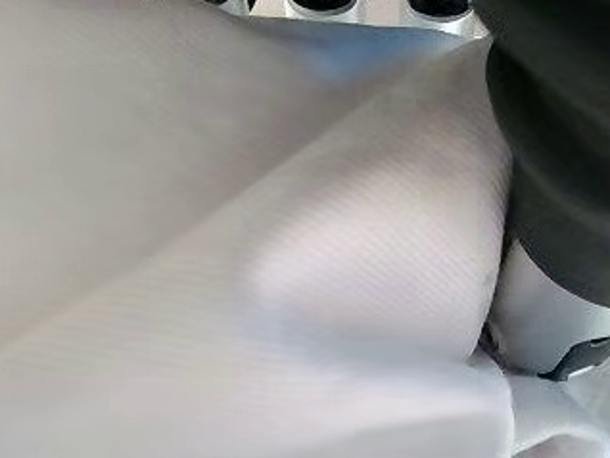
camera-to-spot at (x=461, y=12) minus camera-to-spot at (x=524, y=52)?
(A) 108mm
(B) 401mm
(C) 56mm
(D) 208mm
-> C
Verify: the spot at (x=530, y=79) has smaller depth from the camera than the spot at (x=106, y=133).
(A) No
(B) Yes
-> B
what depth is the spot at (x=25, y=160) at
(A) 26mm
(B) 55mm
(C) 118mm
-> C
